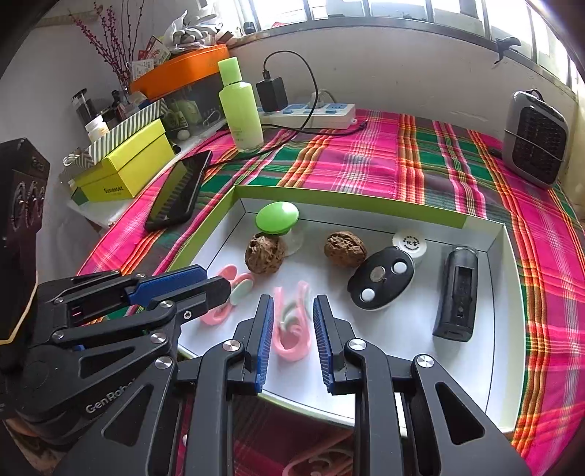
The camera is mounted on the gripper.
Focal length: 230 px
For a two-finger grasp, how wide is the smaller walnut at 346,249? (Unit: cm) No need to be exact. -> ~3 centimeters
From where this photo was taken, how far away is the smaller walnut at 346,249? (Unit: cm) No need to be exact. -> ~15 centimeters
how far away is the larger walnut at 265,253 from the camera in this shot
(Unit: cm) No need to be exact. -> ~15 centimeters
